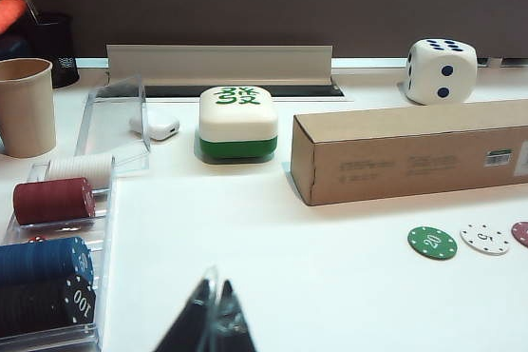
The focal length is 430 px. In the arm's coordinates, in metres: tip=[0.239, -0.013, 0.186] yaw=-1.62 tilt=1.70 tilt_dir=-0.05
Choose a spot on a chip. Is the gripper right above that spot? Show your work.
Chip: at (432, 243)
Going straight down, the gripper lands: below the picture
Gap right in the picture ≈ 0.151 m
Gap up in the picture ≈ 0.227 m
Picture right, in the arm's axes = (cos(yaw), sin(yaw)) = (cos(-1.62), sin(-1.62)) = (-0.049, -0.999)
Picture up, in the arm's axes = (-sin(yaw), cos(yaw)) = (0.999, -0.049)
Move = gap right * picture right + gap up * picture up = 0.151 * (-0.049, -0.999) + 0.227 * (0.999, -0.049) = (0.219, -0.162) m
Target = tip + move = (0.239, -0.013) + (0.219, -0.162) = (0.458, -0.175) m
Distance to move = sqrt(0.219^2 + (-0.162)^2) = 0.272 m
Lined up (within 0.02 m)? 0.272 >= 0.02, so no
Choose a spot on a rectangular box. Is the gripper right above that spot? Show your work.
Rectangular box: at (424, 148)
Going straight down, the gripper lands: below the picture
Gap right in the picture ≈ 0.162 m
Gap up in the picture ≈ 0.295 m
Picture right, in the arm's axes = (cos(yaw), sin(yaw)) = (cos(-1.62), sin(-1.62)) = (-0.049, -0.999)
Picture up, in the arm's axes = (-sin(yaw), cos(yaw)) = (0.999, -0.049)
Move = gap right * picture right + gap up * picture up = 0.162 * (-0.049, -0.999) + 0.295 * (0.999, -0.049) = (0.287, -0.176) m
Target = tip + move = (0.239, -0.013) + (0.287, -0.176) = (0.526, -0.189) m
Distance to move = sqrt(0.287^2 + (-0.176)^2) = 0.337 m
Lined up (within 0.02 m)? 0.337 >= 0.02, so no
